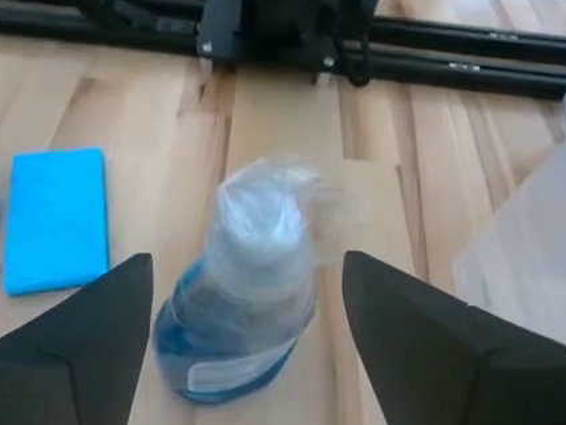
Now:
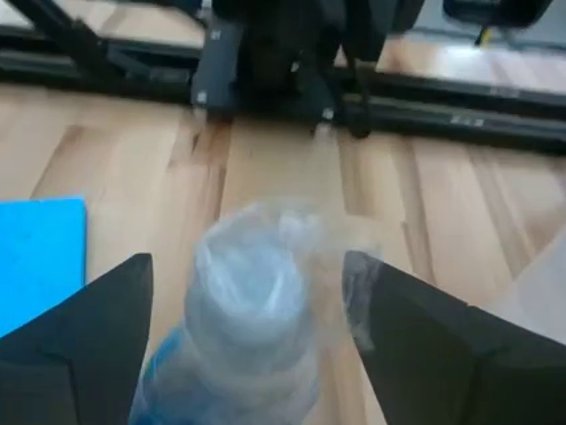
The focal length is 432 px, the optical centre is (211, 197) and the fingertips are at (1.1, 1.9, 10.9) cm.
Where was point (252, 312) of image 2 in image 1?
[261, 240]
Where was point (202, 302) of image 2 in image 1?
[222, 233]
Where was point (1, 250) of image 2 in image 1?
[29, 198]
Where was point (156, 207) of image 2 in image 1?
[167, 154]
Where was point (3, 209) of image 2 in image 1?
[28, 160]
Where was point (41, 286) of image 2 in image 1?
[68, 230]
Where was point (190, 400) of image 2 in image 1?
[212, 310]
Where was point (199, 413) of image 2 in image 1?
[220, 321]
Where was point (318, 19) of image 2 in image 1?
out of view
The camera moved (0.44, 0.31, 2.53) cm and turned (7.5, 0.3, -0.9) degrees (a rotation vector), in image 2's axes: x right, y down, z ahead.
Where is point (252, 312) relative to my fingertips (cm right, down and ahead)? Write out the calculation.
In image 1: (261, 240)
Lens distortion: small, but the point shifts too little to triangulate reliably
Depth: about 8.8 cm
Right of the camera = (x - centre x) * depth / focal length = (252 - 211) * 8.8 / 432 = 0.8 cm
Down from the camera = (y - centre y) * depth / focal length = (312 - 197) * 8.8 / 432 = 2.3 cm
From the fingertips = (right, down, depth) - fingertips = (0.8, 2.3, 8.8) - (1.1, 1.9, 10.9) = (-0.3, 0.4, -2.1) cm
Would the fingertips close on that exact spot? yes
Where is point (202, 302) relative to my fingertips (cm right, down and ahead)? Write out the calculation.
In image 1: (222, 233)
Lens distortion: small
Corrected for the turn = (222, 233) rotated by (-7.5, -0.3, 0.9) degrees = (219, 291)
Disparity in x = 219 - 202 = 17 px
Pixels from centre = 219 - 211 = 8 px
Depth = (focal length * move right - pixels from centre * move ahead) / disparity = (432 * 0.44 - 8 * 2.53) / 17 = (190.08 - 20.24) / 17 = 169.84 / 17 = 10.0 cm
Right of the camera = (x - centre x) * depth / focal length = (202 - 211) * 10.0 / 432 = -0.2 cm
Down from the camera = (y - centre y) * depth / focal length = (302 - 197) * 10.0 / 432 = 2.4 cm
From the fingertips = (right, down, depth) - fingertips = (-0.2, 2.4, 10.0) - (1.1, 1.9, 10.9) = (-1.3, 0.5, -0.9) cm
Would the fingertips close on that exact spot? yes
